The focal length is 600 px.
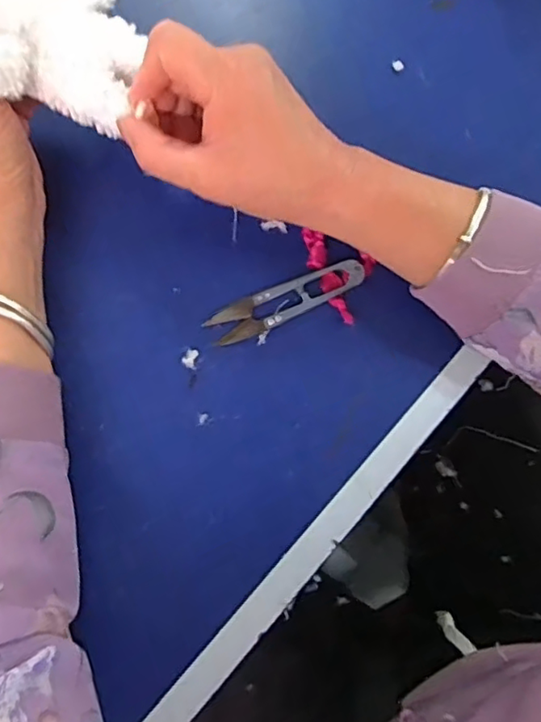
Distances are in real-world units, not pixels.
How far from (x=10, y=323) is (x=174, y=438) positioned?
4.55 inches

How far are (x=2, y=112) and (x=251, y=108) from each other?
138 mm

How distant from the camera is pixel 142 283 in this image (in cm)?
37.4

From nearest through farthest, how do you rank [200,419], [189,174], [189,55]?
1. [189,55]
2. [189,174]
3. [200,419]

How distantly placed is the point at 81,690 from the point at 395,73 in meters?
0.407

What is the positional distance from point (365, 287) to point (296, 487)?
12.8cm

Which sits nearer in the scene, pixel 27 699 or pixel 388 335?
pixel 27 699

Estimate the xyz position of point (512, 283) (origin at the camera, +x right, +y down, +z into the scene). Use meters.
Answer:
(0.128, -0.042, 0.319)

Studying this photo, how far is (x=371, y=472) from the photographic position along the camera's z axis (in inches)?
14.65

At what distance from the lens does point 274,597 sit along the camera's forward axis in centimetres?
36.1

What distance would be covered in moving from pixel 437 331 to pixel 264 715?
30.3 cm

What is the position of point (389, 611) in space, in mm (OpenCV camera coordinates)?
(108, 226, 588)

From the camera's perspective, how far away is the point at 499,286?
12.70 inches

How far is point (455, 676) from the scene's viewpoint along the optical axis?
43.7 centimetres

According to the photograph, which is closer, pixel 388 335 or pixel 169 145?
pixel 169 145

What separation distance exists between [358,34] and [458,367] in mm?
238

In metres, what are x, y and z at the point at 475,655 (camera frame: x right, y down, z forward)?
(0.144, 0.203, 0.454)

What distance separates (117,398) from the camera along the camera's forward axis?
36.6 centimetres

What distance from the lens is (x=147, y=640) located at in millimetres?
353

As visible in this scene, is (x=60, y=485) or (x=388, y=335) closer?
(x=60, y=485)

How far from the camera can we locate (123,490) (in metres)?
0.359

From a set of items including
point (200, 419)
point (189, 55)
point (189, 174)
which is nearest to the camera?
point (189, 55)

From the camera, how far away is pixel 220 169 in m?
0.296
